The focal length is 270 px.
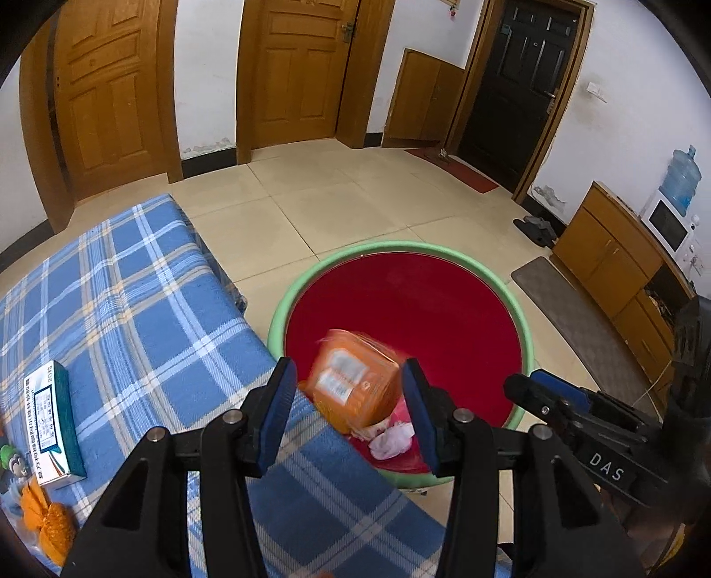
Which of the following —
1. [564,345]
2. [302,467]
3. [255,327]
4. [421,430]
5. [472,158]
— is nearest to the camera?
[421,430]

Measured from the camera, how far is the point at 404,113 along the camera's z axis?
1.819 meters

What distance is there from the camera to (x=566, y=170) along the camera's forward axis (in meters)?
1.391

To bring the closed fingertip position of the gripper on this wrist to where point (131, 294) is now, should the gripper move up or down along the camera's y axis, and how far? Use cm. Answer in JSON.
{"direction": "up", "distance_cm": 3.4}

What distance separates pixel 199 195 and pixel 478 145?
91.52 inches

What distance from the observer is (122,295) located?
17.0 centimetres

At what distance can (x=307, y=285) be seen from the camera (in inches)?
9.81

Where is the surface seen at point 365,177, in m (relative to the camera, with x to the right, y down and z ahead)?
(0.078, -0.713, 1.565)

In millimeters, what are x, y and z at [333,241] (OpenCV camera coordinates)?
(-76, -216, 1116)

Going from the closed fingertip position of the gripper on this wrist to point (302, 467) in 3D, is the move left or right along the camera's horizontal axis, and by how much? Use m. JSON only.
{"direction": "left", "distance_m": 0.026}

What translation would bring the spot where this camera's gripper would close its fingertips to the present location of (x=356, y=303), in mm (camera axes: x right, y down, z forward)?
(6, -24, 208)

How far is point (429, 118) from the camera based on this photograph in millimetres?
1959

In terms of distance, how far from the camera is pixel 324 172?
1.522 m

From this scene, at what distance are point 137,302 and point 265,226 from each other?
1.007 metres

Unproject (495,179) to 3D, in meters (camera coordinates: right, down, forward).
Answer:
(1.299, -1.036, 2.085)

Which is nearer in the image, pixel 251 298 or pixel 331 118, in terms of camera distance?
pixel 251 298

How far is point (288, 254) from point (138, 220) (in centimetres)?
79.9

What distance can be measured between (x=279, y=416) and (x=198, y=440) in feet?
0.103

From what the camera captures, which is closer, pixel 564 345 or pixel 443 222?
pixel 564 345

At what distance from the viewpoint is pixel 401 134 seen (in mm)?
1994

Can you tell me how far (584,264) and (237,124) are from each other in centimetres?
218.8

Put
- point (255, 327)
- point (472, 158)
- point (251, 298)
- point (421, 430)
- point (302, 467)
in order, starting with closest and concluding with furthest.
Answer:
point (421, 430)
point (302, 467)
point (255, 327)
point (251, 298)
point (472, 158)

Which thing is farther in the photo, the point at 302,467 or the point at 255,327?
the point at 255,327

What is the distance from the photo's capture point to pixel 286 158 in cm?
159.8

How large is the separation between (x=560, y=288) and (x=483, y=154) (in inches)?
60.12

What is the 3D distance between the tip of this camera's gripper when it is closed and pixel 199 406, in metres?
0.097

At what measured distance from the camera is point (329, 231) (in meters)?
1.154
